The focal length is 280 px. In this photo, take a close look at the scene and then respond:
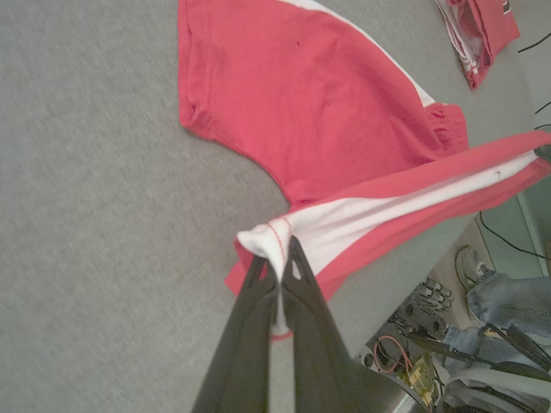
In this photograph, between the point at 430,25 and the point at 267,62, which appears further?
the point at 430,25

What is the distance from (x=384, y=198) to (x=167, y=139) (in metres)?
0.155

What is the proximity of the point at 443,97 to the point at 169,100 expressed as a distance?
33.9cm

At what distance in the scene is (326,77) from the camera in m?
0.267

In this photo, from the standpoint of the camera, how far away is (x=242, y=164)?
0.230 metres

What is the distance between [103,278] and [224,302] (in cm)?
8.6

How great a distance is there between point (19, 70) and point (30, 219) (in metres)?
0.096

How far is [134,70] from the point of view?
0.203m

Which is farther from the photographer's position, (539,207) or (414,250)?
(539,207)

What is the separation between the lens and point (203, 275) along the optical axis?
0.693ft

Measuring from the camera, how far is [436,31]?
1.204ft

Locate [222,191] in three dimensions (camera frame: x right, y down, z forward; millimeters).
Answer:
(-41, -12, 221)

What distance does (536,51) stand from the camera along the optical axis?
799 millimetres

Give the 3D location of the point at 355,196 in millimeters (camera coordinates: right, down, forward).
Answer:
(41, -5, 145)

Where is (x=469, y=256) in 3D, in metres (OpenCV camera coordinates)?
(0.627, 0.162, 0.880)

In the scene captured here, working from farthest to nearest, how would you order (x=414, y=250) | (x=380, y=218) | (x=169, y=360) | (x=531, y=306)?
1. (x=531, y=306)
2. (x=414, y=250)
3. (x=169, y=360)
4. (x=380, y=218)

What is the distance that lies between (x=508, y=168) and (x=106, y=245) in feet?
0.960

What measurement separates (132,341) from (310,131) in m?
0.217

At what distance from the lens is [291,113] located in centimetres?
24.6

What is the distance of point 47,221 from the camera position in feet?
0.567

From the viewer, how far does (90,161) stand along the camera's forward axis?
0.186 m

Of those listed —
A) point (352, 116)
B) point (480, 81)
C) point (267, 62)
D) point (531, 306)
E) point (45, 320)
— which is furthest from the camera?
point (531, 306)
